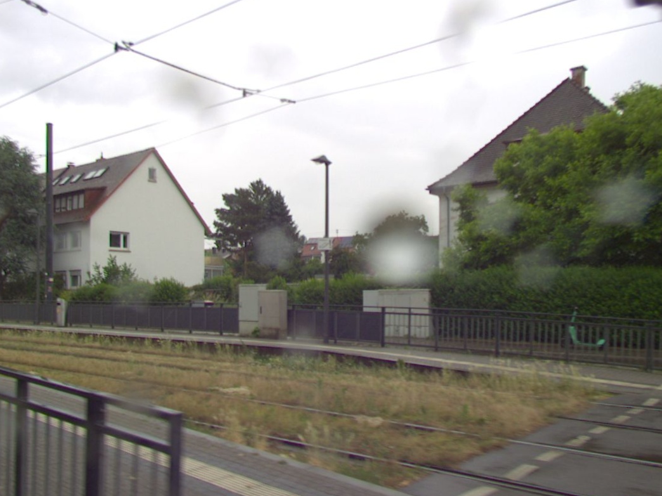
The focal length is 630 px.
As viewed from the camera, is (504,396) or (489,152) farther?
(489,152)

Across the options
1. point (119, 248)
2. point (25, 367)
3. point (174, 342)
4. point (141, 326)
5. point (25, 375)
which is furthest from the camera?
point (119, 248)

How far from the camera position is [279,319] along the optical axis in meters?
16.5

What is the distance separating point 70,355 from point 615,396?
1280 cm

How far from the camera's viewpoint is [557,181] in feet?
70.5

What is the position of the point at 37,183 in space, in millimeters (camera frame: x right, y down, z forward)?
(-20190, -4276, 42877)

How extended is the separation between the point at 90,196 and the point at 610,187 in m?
36.7

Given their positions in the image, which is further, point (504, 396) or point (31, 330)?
point (31, 330)

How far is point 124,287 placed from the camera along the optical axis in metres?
36.1

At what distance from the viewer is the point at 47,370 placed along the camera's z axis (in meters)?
12.8

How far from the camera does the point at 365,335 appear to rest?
50.1 ft

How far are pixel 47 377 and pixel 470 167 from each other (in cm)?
2687

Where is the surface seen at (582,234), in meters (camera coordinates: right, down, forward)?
(7.62, -0.36, 19.74)

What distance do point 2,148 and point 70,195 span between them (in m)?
6.19

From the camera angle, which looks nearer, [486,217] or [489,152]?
[486,217]

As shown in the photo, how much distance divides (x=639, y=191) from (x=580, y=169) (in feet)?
7.38

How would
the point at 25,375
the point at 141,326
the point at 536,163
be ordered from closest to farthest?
the point at 25,375 < the point at 141,326 < the point at 536,163

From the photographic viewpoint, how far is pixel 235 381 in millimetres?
10566

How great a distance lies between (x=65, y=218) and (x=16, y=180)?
4.74 metres

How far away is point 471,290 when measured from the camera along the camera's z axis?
66.0 feet

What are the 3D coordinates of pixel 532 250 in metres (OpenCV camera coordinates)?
(6.23, 0.11, 20.07)

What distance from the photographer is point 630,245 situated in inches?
699

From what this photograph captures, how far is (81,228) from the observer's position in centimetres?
4424
